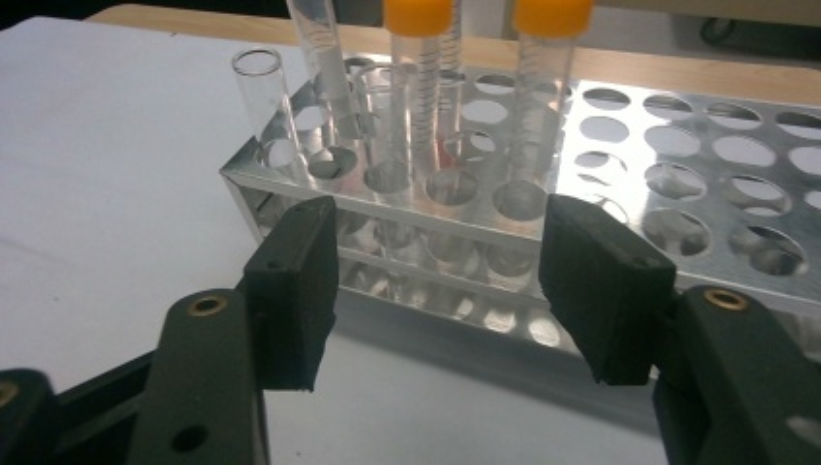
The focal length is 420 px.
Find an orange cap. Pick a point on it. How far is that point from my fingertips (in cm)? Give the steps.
Where the fingertips would meet: pixel (443, 257), depth: about 11.2 cm
Orange cap: pixel (421, 20), depth: about 12.1 cm
Ahead = object depth - fingertip depth = 12.1 - 11.2 = 0.9 cm
Right of the fingertips: about -0.6 cm
Down from the fingertips: about -6.8 cm
Distance = sqrt(ahead^2 + right^2 + down^2) = sqrt(0.9^2 + (-0.6)^2 + (-6.8)^2) = 6.9 cm
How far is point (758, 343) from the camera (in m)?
0.06
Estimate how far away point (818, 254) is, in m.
0.12
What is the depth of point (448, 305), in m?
0.17
